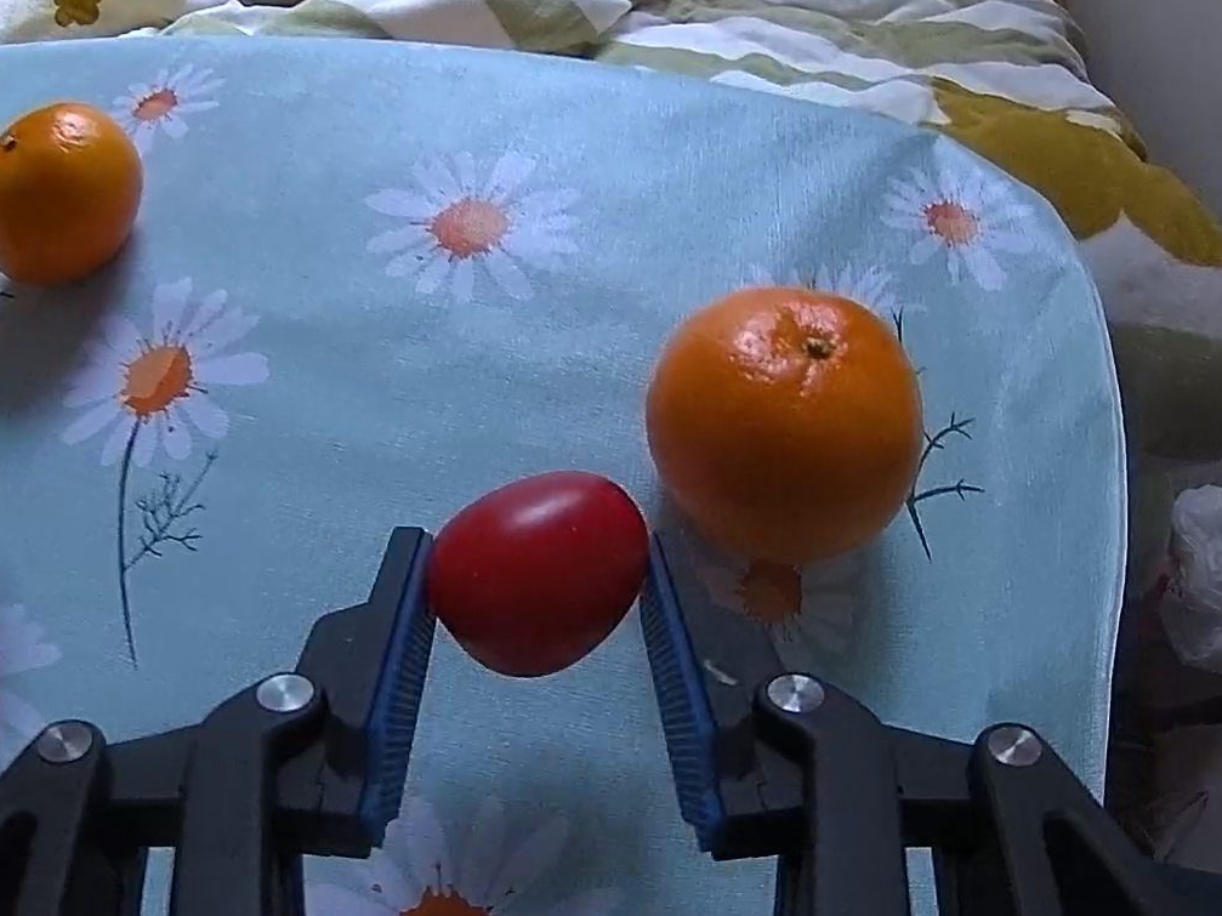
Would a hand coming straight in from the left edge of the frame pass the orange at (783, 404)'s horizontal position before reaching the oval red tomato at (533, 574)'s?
no
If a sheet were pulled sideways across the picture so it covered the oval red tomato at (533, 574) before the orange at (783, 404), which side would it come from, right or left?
left
